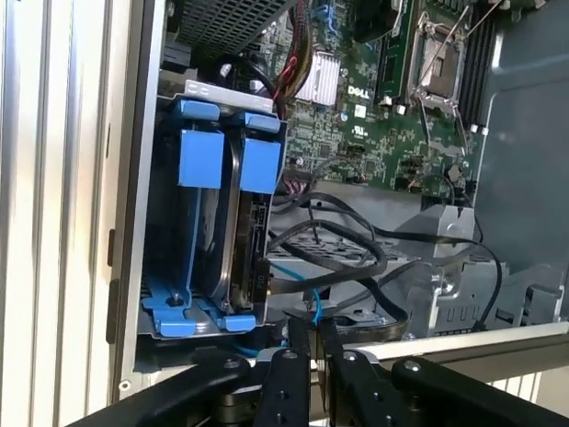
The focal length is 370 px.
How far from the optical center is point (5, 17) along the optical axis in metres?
0.259

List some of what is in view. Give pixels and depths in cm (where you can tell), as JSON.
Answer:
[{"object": "motherboard", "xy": [402, 98], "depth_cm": 37.4}, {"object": "thin blue cable", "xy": [319, 310]}]

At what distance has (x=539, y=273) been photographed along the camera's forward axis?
33.9 centimetres

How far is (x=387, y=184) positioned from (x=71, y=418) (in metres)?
0.371

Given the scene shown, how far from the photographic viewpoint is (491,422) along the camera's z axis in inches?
3.39

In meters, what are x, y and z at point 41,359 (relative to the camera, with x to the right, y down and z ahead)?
(-0.197, 0.118, 0.288)

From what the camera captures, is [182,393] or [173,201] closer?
[182,393]

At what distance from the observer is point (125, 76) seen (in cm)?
29.6

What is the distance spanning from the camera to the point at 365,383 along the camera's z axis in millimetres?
97

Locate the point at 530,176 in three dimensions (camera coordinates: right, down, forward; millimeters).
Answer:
(277, -42, 408)

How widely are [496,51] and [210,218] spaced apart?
1.420 ft

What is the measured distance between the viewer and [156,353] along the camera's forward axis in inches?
6.60

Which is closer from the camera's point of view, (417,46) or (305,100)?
(305,100)

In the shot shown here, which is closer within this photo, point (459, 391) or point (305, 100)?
point (459, 391)

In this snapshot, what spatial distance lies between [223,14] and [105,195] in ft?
0.578

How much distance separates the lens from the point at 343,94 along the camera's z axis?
35.8 cm

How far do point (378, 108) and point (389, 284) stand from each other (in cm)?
18.8

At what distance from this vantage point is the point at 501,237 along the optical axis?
432mm
